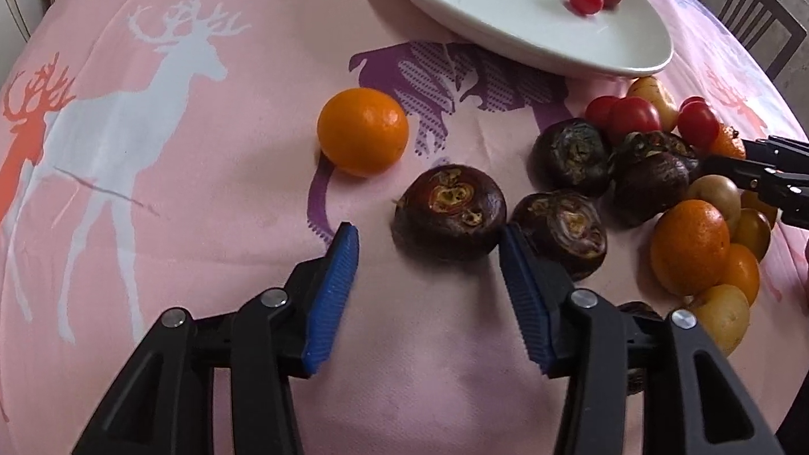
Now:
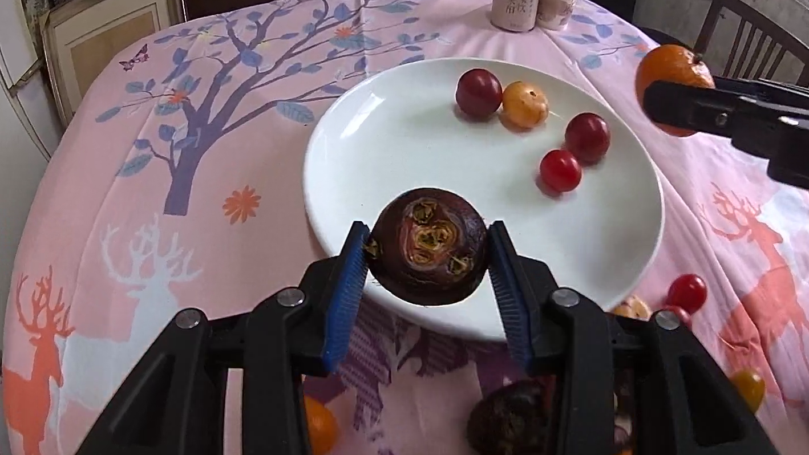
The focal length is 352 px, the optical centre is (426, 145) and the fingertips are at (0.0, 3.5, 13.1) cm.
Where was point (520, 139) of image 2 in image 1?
out of view
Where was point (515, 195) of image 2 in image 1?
[545, 6]
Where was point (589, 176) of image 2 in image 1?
[607, 15]
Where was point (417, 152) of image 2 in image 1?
out of view
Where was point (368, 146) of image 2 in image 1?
out of view
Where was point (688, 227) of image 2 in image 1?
[688, 76]
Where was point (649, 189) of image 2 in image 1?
[659, 28]
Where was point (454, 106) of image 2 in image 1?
out of view
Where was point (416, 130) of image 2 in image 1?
out of view
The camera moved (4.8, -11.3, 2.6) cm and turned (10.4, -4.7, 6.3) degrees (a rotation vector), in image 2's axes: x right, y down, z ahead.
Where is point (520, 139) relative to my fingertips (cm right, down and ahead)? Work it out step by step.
Match in image 1: out of view, so can't triangulate
Depth by eye ≈ 29.0 cm
Right of the camera ≈ 7.9 cm
Down from the camera ≈ -0.5 cm
From the fingertips = (right, down, depth) - fingertips = (7.9, -0.5, 29.0) - (0.0, 3.5, 13.1) = (7.9, -4.0, 15.9) cm
Between the fingers? no
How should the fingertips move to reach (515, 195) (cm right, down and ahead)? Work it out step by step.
Match in image 1: (545, 6)
Lens distortion: too large to triangulate
Depth by eye ≈ 24.7 cm
Right of the camera ≈ 6.4 cm
Down from the camera ≈ 3.6 cm
From the fingertips = (right, down, depth) - fingertips = (6.4, 3.6, 24.7) - (0.0, 3.5, 13.1) = (6.4, 0.1, 11.6) cm
Between the fingers? no
